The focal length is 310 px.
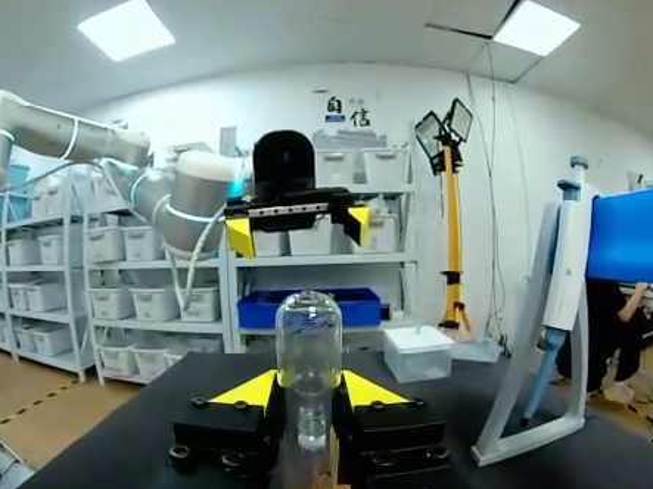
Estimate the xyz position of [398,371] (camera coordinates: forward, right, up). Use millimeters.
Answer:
(490, 126, -216)

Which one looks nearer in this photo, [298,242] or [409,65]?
[298,242]

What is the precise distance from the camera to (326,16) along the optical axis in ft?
5.88

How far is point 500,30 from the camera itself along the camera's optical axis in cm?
168.5

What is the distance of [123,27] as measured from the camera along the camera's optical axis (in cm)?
141.6

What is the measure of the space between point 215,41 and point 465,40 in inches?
77.67

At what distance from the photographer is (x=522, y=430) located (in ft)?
0.91

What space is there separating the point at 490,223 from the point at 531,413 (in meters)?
2.51

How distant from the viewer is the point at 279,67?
2.40m

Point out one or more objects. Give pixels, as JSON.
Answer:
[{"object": "clear glass test tube", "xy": [308, 345]}]

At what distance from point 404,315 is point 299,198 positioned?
1.82 metres

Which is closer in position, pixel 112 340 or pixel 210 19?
pixel 210 19

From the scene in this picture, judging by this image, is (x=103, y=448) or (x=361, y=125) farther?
(x=361, y=125)

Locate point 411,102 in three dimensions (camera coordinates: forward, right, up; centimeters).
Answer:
(239.9, 73.7, 122.0)

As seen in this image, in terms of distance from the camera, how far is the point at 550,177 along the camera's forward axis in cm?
240.7

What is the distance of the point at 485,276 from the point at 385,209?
1.24 metres

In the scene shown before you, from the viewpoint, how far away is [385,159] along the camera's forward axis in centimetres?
186.5

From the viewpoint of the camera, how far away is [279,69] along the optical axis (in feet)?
7.86
